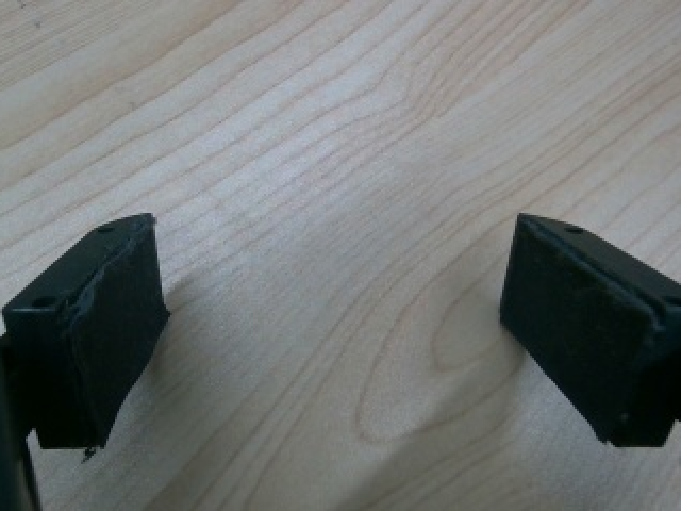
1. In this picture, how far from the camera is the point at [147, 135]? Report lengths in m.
0.117 meters.
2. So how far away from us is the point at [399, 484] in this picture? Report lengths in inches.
3.5 inches.
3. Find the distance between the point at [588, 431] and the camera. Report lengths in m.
0.097 meters.
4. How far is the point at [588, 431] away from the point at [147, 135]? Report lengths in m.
0.122 meters.
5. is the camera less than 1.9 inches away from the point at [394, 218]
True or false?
False.
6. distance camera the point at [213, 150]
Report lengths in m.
0.117 meters.
